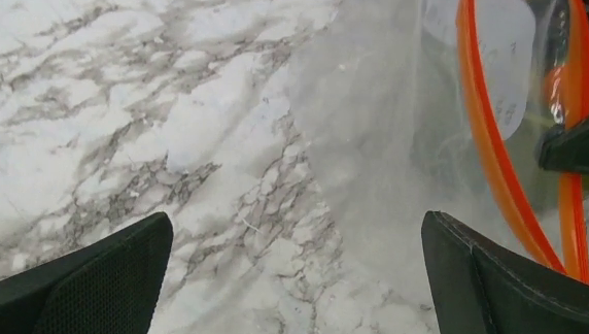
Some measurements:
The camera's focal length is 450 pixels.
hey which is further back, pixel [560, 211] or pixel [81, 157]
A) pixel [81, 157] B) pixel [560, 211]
A
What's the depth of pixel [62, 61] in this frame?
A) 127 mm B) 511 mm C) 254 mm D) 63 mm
B
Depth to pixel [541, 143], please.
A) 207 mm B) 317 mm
A
